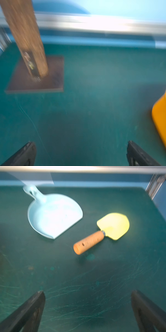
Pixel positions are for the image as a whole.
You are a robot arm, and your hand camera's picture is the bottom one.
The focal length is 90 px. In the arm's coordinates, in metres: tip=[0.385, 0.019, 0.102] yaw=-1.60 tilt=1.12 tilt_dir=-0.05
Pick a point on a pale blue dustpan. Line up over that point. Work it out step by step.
Pale blue dustpan: at (52, 215)
Where the gripper would land: (83, 309)
Gap right in the image ≈ -0.099 m
Gap up in the image ≈ 0.221 m
Image right, in the arm's axes = (cos(yaw), sin(yaw)) = (cos(-1.60), sin(-1.60)) = (-0.029, -1.000)
Image up, in the arm's axes = (-sin(yaw), cos(yaw)) = (1.000, -0.029)
Move = gap right × image right + gap up × image up = -0.099 × (-0.029, -1.000) + 0.221 × (1.000, -0.029) = (0.224, 0.093) m
New position = tip + move = (0.385, 0.019) + (0.224, 0.093) = (0.609, 0.112) m
Length of the move = √(0.224² + 0.093²) = 0.243 m
Lined up before moving (within 0.02 m)? 0.243 ≥ 0.02, so no
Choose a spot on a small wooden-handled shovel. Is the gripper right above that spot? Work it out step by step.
Small wooden-handled shovel: at (96, 235)
Where the gripper would land: (83, 309)
Gap right in the image ≈ 0.030 m
Gap up in the image ≈ 0.145 m
Image right, in the arm's axes = (cos(yaw), sin(yaw)) = (cos(-1.60), sin(-1.60)) = (-0.029, -1.000)
Image up, in the arm's axes = (-sin(yaw), cos(yaw)) = (1.000, -0.029)
Move = gap right × image right + gap up × image up = 0.030 × (-0.029, -1.000) + 0.145 × (1.000, -0.029) = (0.144, -0.034) m
New position = tip + move = (0.385, 0.019) + (0.144, -0.034) = (0.529, -0.015) m
Length of the move = √(0.144² + (-0.034)²) = 0.148 m
Lined up (within 0.02 m)? 0.148 ≥ 0.02, so no
